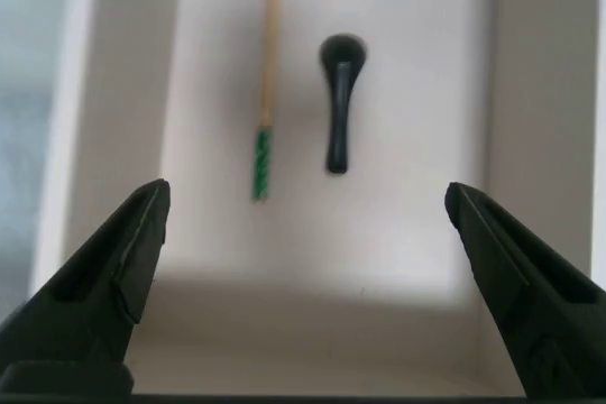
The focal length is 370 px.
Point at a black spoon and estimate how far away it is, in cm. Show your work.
Position in the image: (341, 49)
Edge pixels: (342, 35), (342, 173)
Size in pixels = 173 - 35 = 138 px
Real size ~ 13.7 cm
Depth = focal length * real size / size in pixels = 370 * 13.7 / 138 = 36.7 cm
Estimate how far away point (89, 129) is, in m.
0.249
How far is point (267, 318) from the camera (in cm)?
36.7
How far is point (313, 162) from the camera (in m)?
0.378
